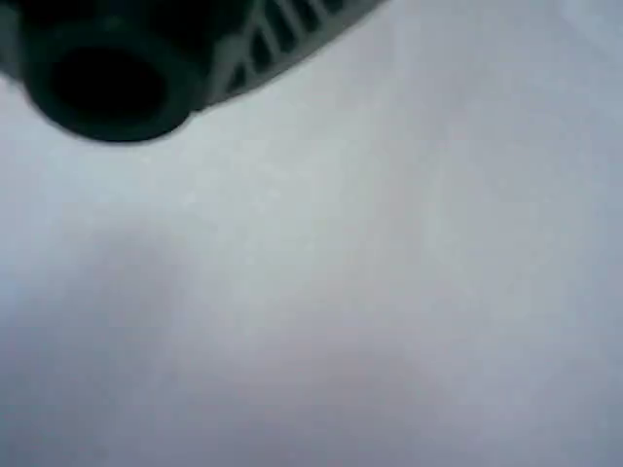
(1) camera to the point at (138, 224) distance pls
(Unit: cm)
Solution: 18.5 cm
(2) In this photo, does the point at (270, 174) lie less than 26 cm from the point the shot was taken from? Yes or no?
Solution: yes
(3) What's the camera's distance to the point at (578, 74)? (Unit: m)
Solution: 0.155 m
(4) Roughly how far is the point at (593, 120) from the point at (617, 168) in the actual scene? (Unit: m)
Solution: 0.023 m
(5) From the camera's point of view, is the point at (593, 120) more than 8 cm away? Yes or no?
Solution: yes
